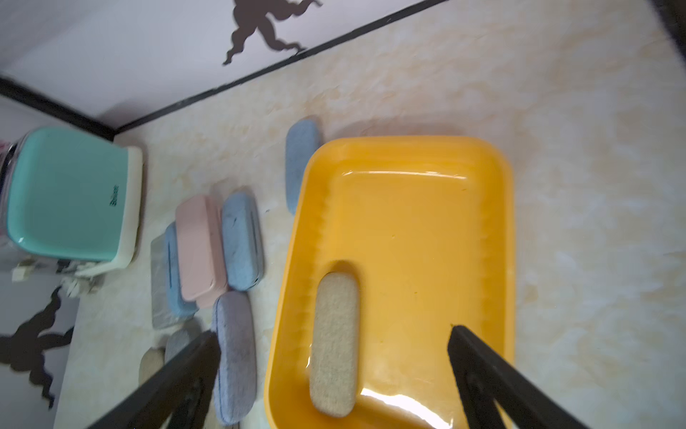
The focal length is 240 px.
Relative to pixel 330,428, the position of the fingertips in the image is higher.
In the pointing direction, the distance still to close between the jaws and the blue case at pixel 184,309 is 22.2 centimeters.
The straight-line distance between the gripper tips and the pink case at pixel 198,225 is 40.0 centimeters.
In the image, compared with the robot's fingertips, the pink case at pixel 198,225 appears higher.
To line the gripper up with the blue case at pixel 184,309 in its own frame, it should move 25.3 centimeters left and 22.8 centimeters down.
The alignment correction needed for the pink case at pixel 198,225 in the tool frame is 24.0 centimeters left and 12.2 centimeters down.
